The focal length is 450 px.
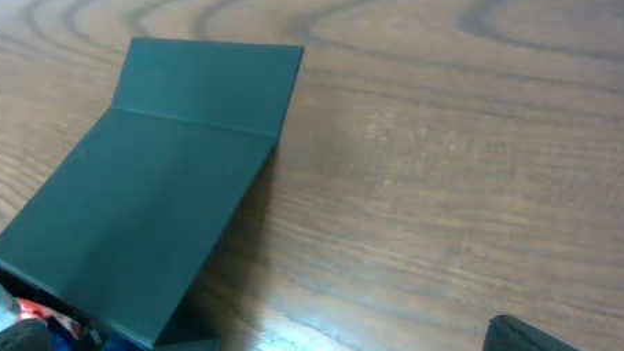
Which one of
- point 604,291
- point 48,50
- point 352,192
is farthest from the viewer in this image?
point 48,50

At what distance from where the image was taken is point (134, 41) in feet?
1.478

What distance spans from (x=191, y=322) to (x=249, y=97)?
0.194m

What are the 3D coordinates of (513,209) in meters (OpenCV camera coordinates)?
(0.123, 0.022, 0.289)

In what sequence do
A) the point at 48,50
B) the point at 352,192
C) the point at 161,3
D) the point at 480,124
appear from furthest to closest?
the point at 48,50 > the point at 161,3 > the point at 352,192 > the point at 480,124

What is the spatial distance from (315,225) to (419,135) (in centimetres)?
9.7

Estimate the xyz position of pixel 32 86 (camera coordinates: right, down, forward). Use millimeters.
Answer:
(-336, -108, 503)

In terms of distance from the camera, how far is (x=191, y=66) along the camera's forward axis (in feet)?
1.356

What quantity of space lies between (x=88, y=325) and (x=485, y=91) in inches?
13.33

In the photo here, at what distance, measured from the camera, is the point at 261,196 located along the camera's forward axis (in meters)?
0.355

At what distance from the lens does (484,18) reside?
32.3cm

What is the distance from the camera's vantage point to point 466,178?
30.3cm

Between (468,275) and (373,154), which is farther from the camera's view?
(373,154)

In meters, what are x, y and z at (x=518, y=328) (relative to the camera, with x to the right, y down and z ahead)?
(0.039, 0.029, 0.089)

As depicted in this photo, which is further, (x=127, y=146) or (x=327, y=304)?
(x=127, y=146)

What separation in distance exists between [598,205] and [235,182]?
0.233m

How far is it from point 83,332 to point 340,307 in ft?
0.646

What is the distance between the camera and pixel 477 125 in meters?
0.308

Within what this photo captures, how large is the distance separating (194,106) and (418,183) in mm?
211

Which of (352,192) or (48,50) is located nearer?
(352,192)

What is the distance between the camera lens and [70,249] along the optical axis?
33.1 centimetres

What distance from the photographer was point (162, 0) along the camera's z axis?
0.448 meters

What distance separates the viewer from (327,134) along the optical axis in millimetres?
347
